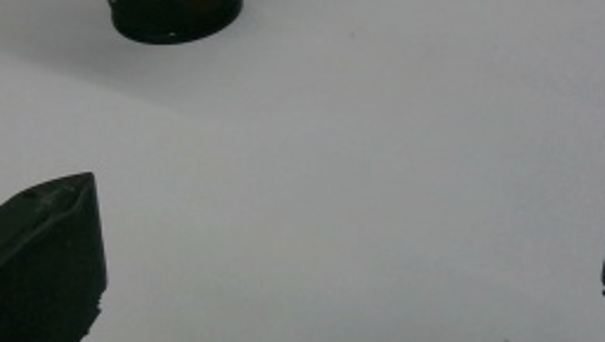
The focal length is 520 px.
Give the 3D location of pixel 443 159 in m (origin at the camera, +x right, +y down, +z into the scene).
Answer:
(0.063, -0.005, 0.231)

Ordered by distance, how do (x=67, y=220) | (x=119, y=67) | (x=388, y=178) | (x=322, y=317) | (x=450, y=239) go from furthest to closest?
(x=119, y=67) → (x=388, y=178) → (x=450, y=239) → (x=322, y=317) → (x=67, y=220)

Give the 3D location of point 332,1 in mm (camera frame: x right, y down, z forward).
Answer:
(19, -110, 329)

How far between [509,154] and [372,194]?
0.067 metres

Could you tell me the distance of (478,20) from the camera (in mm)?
307

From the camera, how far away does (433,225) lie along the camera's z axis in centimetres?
20.6

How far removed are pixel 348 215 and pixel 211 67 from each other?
0.127 m

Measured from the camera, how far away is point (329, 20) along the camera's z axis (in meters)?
0.313

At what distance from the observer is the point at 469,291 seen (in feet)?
0.610

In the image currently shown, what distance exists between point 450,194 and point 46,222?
17.6 cm

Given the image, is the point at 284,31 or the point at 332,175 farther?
the point at 284,31

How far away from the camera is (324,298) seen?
0.186 metres

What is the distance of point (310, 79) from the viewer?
274 mm

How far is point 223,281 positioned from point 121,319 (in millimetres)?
38

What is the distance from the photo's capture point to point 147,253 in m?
0.202

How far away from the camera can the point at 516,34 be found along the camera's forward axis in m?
0.295

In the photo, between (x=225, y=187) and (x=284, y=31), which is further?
(x=284, y=31)

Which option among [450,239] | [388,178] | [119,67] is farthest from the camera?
[119,67]

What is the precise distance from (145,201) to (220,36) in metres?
0.128

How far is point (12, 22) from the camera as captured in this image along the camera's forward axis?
0.325m

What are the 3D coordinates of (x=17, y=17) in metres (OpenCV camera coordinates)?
(-0.184, -0.100, 0.330)

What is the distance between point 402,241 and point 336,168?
0.152 ft

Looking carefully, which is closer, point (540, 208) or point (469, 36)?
point (540, 208)
